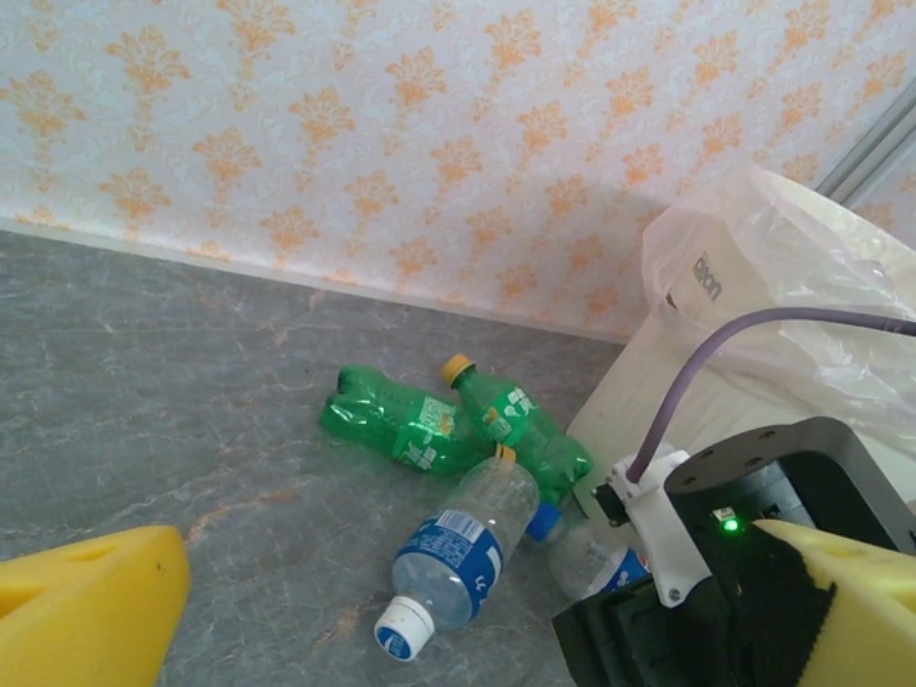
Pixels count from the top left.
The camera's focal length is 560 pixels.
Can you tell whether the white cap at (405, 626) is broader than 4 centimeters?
No.
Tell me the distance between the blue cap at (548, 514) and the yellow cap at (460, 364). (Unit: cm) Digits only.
16.0
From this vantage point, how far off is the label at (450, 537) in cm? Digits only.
36.5
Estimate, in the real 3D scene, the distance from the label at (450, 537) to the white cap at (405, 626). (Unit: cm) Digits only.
6.0
